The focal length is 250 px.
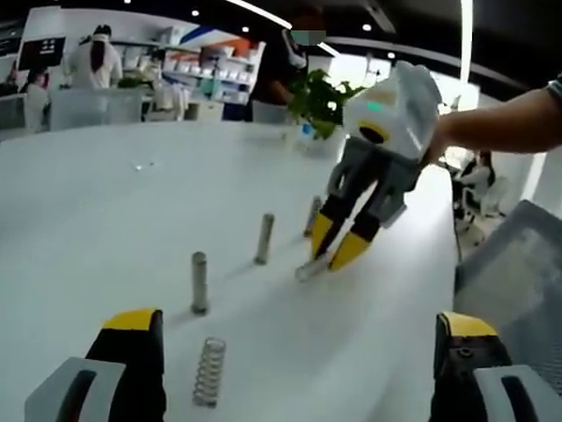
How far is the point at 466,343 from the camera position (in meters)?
0.07

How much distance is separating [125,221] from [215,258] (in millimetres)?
140

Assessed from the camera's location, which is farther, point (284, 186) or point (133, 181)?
point (284, 186)

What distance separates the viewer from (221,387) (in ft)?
0.44

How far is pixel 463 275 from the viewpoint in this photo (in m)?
0.31

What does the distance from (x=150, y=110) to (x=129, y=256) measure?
275.7 cm

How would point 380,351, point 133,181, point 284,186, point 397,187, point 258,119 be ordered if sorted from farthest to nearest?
point 258,119 > point 284,186 > point 133,181 > point 397,187 > point 380,351

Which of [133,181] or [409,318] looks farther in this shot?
[133,181]

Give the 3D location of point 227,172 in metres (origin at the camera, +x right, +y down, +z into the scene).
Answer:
(-0.120, -0.084, 0.533)

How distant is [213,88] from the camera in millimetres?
3916

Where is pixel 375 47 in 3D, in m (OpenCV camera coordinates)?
(1.987, -3.563, 4.220)

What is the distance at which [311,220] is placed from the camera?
13.12 inches

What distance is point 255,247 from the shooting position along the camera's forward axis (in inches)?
11.81

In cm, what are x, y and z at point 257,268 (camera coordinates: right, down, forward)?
(-2.6, 6.2, 26.3)

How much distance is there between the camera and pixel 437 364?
0.233 ft

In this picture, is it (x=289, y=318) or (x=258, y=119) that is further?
(x=258, y=119)

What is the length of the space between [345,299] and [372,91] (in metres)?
0.20

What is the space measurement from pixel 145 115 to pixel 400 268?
2.90 metres

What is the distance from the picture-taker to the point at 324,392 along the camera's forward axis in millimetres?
141

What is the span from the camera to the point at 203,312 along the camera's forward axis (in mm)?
193

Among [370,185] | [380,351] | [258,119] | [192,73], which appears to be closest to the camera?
[380,351]

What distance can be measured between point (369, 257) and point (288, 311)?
0.16 metres

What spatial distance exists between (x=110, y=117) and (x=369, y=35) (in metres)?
5.12
